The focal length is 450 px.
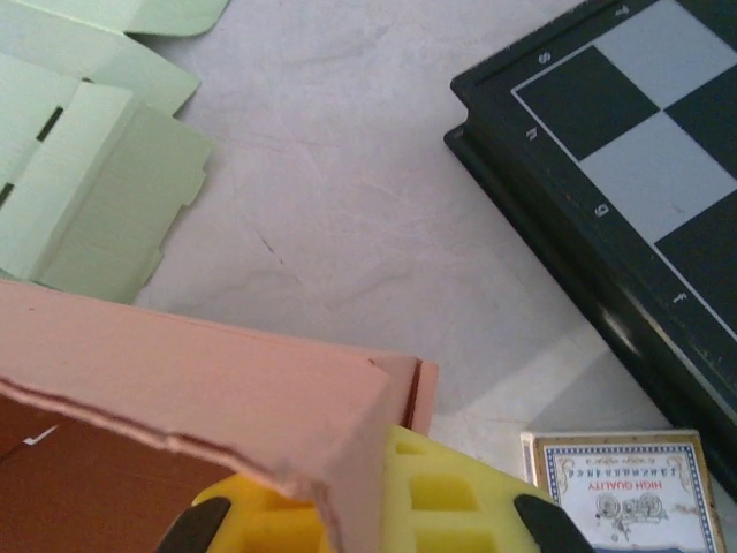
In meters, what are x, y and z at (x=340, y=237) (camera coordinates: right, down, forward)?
(-0.011, -0.019, 0.215)

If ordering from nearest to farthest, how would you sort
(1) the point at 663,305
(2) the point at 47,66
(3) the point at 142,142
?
1. (1) the point at 663,305
2. (3) the point at 142,142
3. (2) the point at 47,66

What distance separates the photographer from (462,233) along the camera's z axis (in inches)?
8.27

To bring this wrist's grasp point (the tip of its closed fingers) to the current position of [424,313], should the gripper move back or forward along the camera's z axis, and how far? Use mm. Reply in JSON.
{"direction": "forward", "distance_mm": 108}

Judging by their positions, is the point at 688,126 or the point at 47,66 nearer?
the point at 688,126

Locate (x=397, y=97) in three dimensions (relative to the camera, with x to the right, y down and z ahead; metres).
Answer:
(0.018, -0.094, 0.235)

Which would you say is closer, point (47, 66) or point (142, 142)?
point (142, 142)

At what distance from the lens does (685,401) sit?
164mm

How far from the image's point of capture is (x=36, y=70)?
9.19 inches

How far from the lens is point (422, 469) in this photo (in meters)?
0.07

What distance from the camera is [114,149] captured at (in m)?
0.21

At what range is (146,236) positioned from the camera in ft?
0.71

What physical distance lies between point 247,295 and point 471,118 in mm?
127

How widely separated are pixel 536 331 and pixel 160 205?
18.4 cm

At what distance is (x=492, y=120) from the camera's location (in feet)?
0.59

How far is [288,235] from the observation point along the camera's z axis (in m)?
0.22

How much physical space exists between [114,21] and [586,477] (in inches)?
12.47

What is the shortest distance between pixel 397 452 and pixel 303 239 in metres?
0.15

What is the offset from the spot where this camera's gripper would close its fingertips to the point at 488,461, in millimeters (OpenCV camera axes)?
(49, 39, 89)

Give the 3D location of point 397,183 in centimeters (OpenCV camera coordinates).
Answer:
(1.7, -4.6, 22.0)

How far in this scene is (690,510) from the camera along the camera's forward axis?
15.3 cm

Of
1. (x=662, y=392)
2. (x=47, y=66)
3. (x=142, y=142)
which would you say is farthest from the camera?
(x=47, y=66)

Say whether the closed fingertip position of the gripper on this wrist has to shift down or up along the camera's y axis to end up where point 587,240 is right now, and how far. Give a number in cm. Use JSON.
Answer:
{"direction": "up", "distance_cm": 4.9}

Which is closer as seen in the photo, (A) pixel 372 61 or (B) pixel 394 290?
(B) pixel 394 290

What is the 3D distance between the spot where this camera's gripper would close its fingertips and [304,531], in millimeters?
36

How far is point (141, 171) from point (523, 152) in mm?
172
